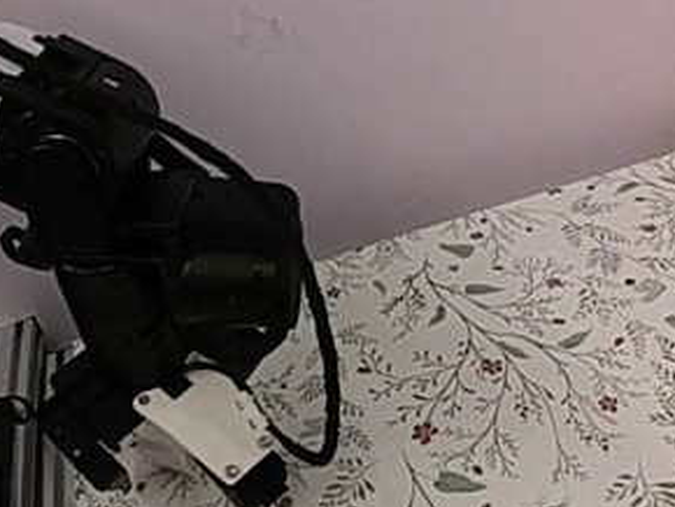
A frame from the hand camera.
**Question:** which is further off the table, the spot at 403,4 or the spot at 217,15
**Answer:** the spot at 217,15

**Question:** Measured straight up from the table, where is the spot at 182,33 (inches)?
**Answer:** 8.6 inches

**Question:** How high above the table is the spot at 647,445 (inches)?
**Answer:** 0.0 inches

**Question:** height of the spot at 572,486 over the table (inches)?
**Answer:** 0.0 inches

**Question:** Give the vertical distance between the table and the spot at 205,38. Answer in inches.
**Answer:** 8.2 inches

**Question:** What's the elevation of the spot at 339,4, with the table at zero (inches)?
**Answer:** 8.1 inches

